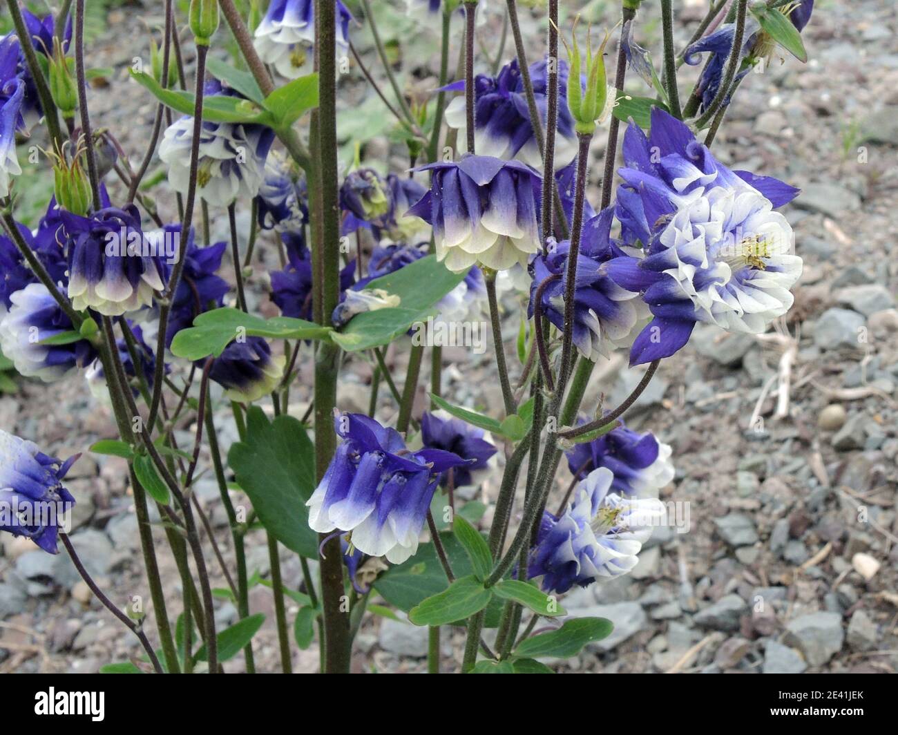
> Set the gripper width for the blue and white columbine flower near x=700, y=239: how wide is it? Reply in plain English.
I'd say 54 mm.
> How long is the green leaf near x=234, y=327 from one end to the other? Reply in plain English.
43 mm, roughly.
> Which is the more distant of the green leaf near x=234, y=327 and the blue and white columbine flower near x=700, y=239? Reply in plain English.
Looks like the green leaf.
